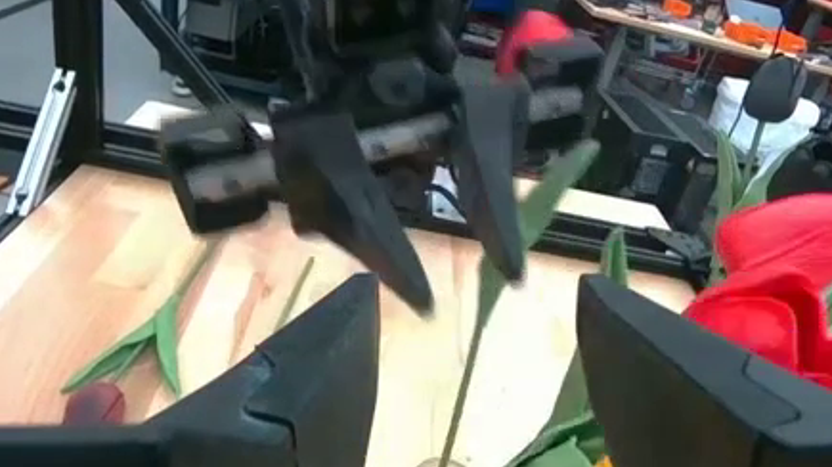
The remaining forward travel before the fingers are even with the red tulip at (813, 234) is 8.0 cm.
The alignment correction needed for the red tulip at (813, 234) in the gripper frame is 11.2 cm to the right and 2.5 cm down.
